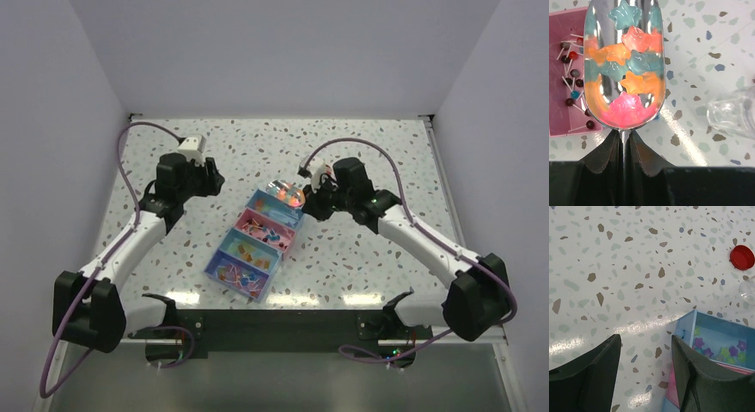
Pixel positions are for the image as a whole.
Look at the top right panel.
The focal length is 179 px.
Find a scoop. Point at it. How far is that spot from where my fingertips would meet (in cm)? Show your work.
Where the fingertips would meet: pixel (624, 132), depth ≈ 14.9 cm
Scoop: pixel (595, 15), depth ≈ 12.9 cm
Ahead = object depth - fingertip depth = 12.9 - 14.9 = -2.0 cm
Right of the fingertips ≈ -2.1 cm
Down from the fingertips ≈ -8.8 cm
Straight-line distance = sqrt(ahead^2 + right^2 + down^2) = sqrt((-2.0)^2 + (-2.1)^2 + (-8.8)^2) = 9.3 cm
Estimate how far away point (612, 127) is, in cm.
12.5
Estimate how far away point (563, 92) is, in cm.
28.8
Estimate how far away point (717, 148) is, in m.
0.283
